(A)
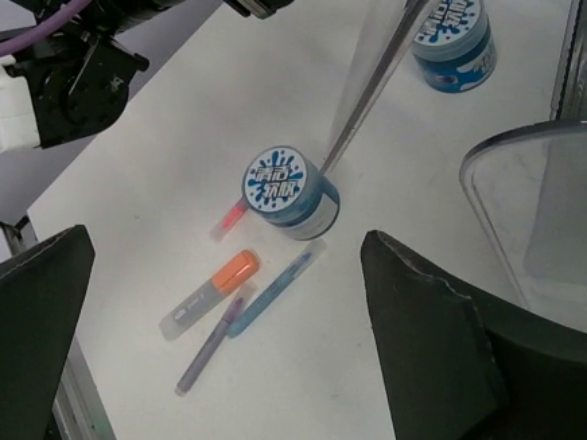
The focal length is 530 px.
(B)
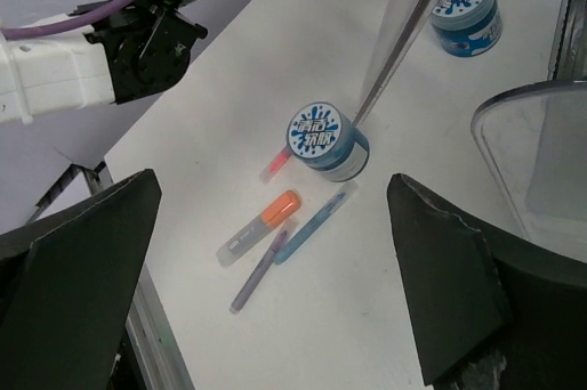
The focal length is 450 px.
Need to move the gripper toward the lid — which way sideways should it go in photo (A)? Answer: Right
